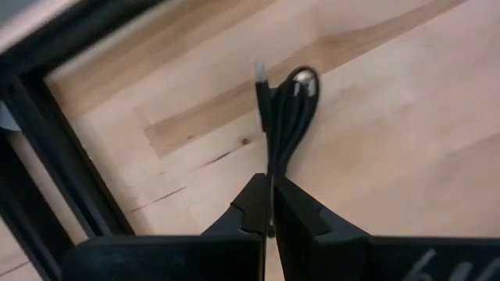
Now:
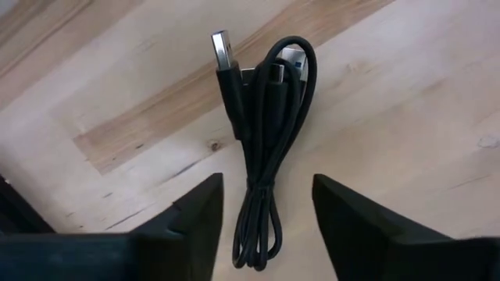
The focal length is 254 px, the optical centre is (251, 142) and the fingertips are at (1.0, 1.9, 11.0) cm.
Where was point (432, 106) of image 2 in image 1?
[404, 123]
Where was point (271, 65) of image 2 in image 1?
[289, 84]
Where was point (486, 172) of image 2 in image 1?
[445, 177]
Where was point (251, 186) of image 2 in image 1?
[271, 170]
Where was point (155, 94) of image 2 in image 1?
[207, 100]
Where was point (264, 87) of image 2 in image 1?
[284, 97]
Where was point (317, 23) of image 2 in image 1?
[323, 59]
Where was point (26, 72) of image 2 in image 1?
[122, 79]
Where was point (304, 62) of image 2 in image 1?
[312, 83]
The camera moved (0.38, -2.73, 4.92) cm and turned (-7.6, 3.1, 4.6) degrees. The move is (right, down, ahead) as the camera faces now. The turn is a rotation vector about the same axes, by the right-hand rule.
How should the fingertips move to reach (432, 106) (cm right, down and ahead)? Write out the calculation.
In image 1: (404, 123)
Lens distortion: small
With the camera's turn undone = (404, 123) rotated by (7.6, -3.1, -4.6) degrees = (386, 78)
Disparity in x = 386 - 432 = -46 px
Pixels from centre = 386 - 251 = 135 px
Depth = (focal length * move right - pixels from centre * move ahead) / disparity = (254 * 0.38 - 135 * 4.92) / (-46) = (96.52 - 664.2) / (-46) = -567.68 / (-46) = 12.3 cm
Right of the camera = (x - centre x) * depth / focal length = (432 - 251) * 12.3 / 254 = 8.8 cm
Down from the camera = (y - centre y) * depth / focal length = (106 - 142) * 12.3 / 254 = -1.7 cm
Offset = (right, down, depth) - fingertips = (8.8, -1.7, 12.3) - (1.0, 1.9, 11.0) = (7.8, -3.6, 1.3) cm
Is that point where the fingertips would close? no
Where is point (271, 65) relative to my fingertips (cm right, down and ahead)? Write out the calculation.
In image 1: (289, 84)
Lens distortion: small
With the camera's turn undone = (289, 84) rotated by (7.6, -3.1, -4.6) degrees = (270, 45)
Disparity in y = 45 - 65 = -20 px
Pixels from centre = 45 - 142 = -97 px
Depth = (focal length * move down - pixels from centre * move ahead) / disparity = (254 * (-2.73) - (-97) * 4.92) / (-20) = (-693.42 - (-477.24)) / (-20) = -216.18 / (-20) = 10.8 cm
Right of the camera = (x - centre x) * depth / focal length = (271 - 251) * 10.8 / 254 = 0.9 cm
Down from the camera = (y - centre y) * depth / focal length = (65 - 142) * 10.8 / 254 = -3.3 cm
Offset = (right, down, depth) - fingertips = (0.9, -3.3, 10.8) - (1.0, 1.9, 11.0) = (-0.1, -5.2, -0.2) cm
Is that point where the fingertips would close? no
